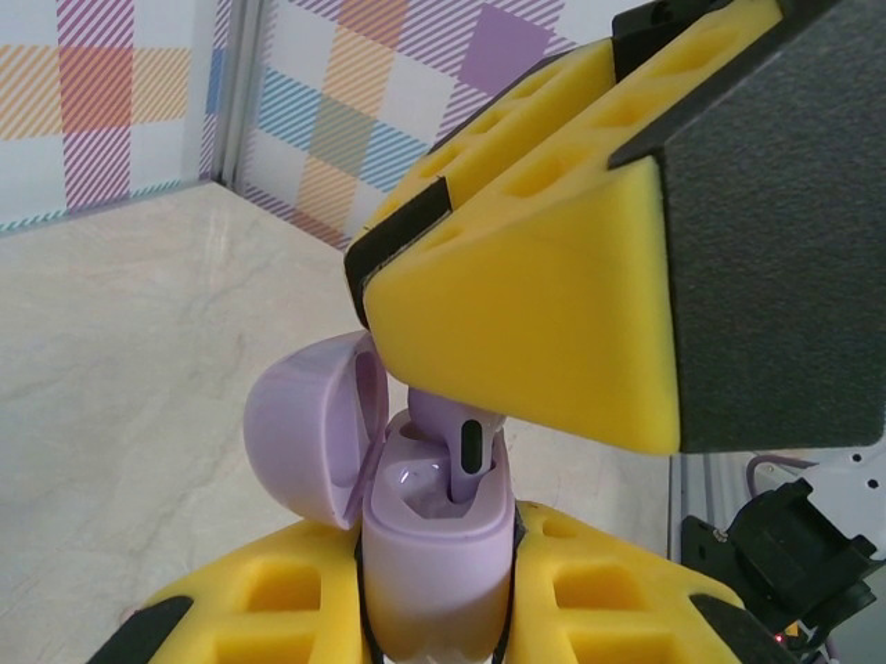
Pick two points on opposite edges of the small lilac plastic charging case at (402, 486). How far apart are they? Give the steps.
Real size: about 4.9 cm
Endpoints: (303, 350), (503, 626)
Size in the image = sqrt((503 - 303)^2 + (626 - 350)^2) = 341 px
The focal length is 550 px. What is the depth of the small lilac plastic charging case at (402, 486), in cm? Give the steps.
Depth = focal length * real size / size in the image = 550 * 4.9 / 341 = 7.9 cm
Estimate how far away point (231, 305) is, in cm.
57.1
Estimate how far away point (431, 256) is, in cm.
6.7
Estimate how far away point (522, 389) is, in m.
0.07
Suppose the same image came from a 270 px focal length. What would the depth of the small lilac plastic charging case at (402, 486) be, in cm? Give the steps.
Depth = focal length * real size / size in the image = 270 * 4.9 / 341 = 3.9 cm
